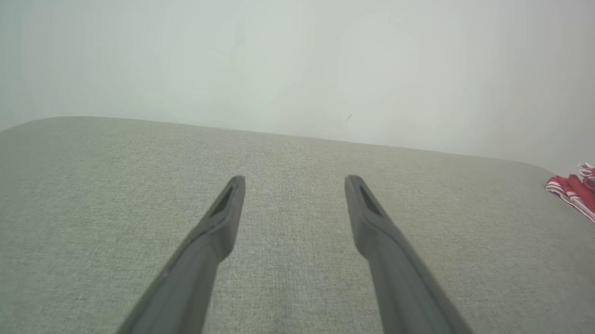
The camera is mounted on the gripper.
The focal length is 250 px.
pixel column 560, row 331 depth (from camera) ... 19.8 cm
pixel column 70, row 202 depth (from camera) ... 22.4 cm
pixel column 131, row 209 depth (from camera) ... 22.8 cm
pixel column 334, row 60 depth (from camera) ... 56.9 cm
pixel column 44, row 103 depth (from camera) ... 52.8 cm
pixel column 162, row 260 depth (from camera) ... 19.0 cm
